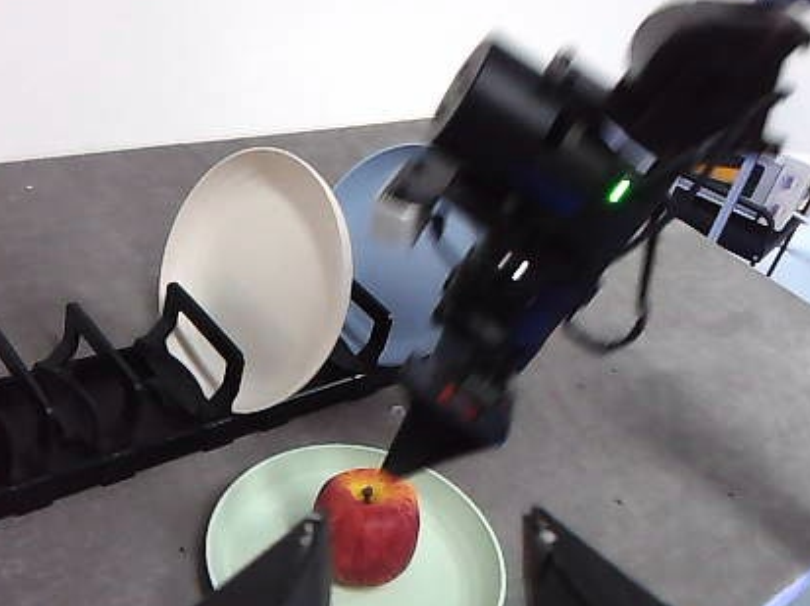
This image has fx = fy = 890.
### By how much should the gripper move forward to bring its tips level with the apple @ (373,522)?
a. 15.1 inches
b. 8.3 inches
a.

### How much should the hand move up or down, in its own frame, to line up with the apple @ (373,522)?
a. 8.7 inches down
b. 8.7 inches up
a.

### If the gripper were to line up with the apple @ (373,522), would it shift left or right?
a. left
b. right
a.

